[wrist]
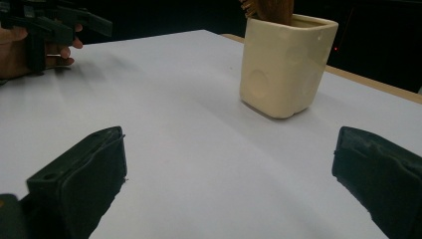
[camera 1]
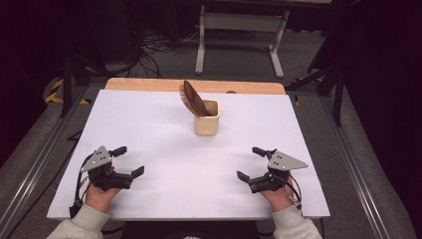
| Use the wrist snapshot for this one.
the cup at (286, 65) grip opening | 0.096 meters |
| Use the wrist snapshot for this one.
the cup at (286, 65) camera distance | 0.222 meters |
